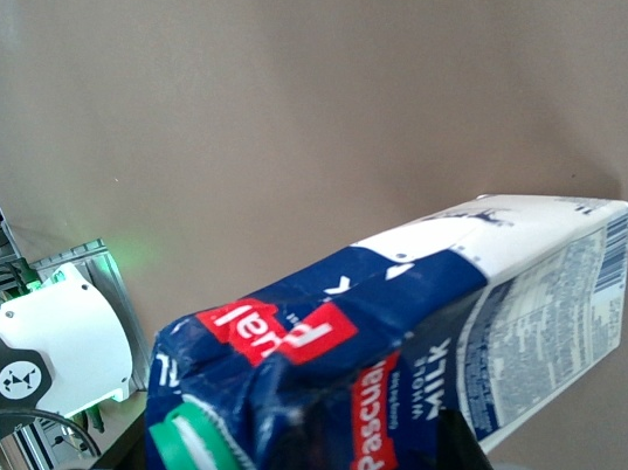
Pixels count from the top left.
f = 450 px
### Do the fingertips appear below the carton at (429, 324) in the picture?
Yes.

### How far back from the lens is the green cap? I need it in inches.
Roughly 4.0 inches.

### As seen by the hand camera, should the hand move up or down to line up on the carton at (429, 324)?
Up.

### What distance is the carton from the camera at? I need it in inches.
Roughly 5.0 inches.

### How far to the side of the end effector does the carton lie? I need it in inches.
Right by 1.4 inches.

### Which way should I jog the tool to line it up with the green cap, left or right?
Left.

